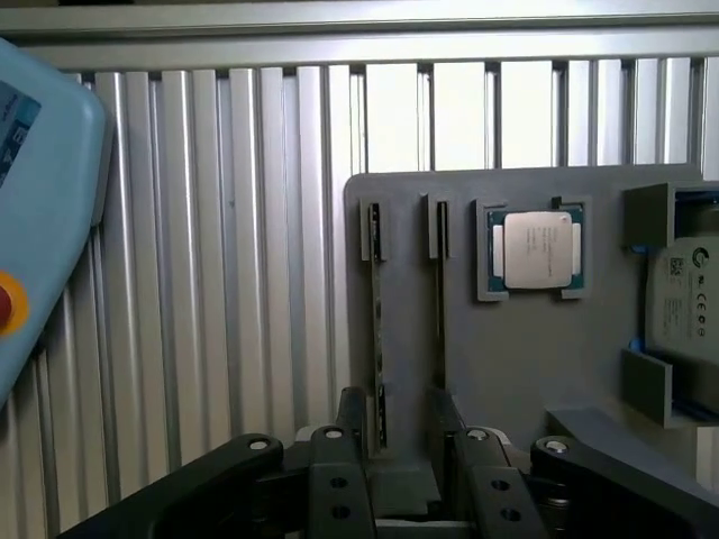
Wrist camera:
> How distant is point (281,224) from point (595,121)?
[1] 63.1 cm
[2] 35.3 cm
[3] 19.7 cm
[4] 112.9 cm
3
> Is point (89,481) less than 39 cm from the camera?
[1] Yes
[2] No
1
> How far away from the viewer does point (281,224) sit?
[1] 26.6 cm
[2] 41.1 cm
1
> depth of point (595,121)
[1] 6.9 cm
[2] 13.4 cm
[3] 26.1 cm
3
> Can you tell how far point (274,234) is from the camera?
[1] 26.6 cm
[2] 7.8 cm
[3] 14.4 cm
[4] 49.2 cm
1
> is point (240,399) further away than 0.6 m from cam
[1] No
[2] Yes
1
